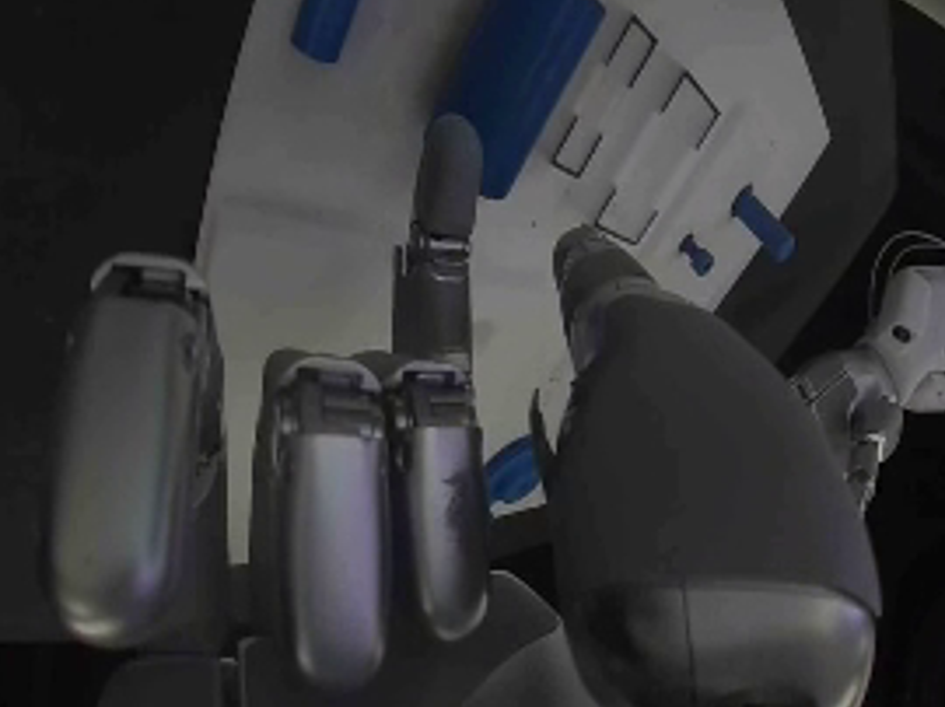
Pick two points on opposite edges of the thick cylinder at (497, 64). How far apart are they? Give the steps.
Real size ≈ 3.1 cm
Edge pixels: (462, 47), (559, 95)
Size in pixels = √((559 - 462)² + (95 - 47)²) = 108 px
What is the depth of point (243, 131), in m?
0.13
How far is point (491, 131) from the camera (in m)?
0.13
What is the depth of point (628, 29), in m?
0.15
